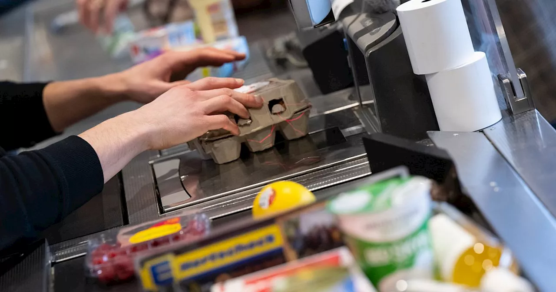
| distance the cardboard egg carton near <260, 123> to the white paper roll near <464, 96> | 243 millimetres |
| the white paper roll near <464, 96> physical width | 87 millimetres |
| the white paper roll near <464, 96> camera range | 944 millimetres |
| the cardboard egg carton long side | 145 millimetres |
